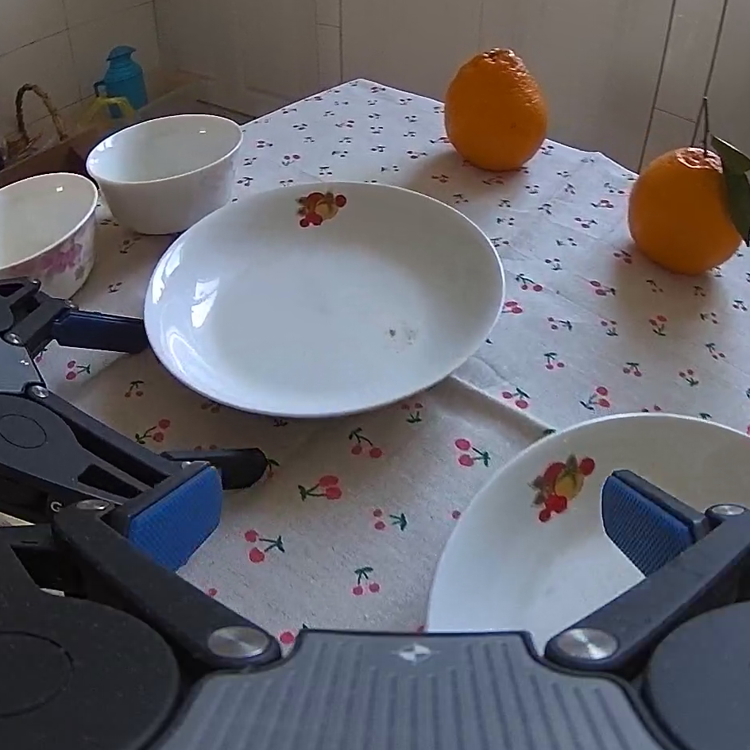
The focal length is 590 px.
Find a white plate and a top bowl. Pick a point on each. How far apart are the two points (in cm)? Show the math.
White plate: pixel (312, 300), depth ≈ 32.9 cm
Top bowl: pixel (179, 185), depth ≈ 33.3 cm
Gap across the image ≈ 11.1 cm
Depth gap = 33.3 - 32.9 = 0.4 cm
Distance = sqrt(gap across the image^2 + depth gap^2) = sqrt(11.1^2 + 0.4^2) = 11.1 cm
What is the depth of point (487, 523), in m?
0.20
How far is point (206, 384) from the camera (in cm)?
25.8
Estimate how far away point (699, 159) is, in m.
0.33
